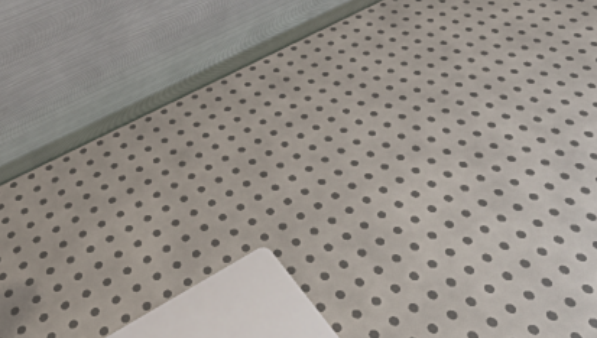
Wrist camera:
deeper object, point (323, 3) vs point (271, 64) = point (323, 3)
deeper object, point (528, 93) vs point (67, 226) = point (528, 93)
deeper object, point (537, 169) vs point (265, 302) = point (537, 169)
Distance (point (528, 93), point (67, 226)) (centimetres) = 55.2
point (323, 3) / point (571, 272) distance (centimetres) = 50.0
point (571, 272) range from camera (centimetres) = 50.8
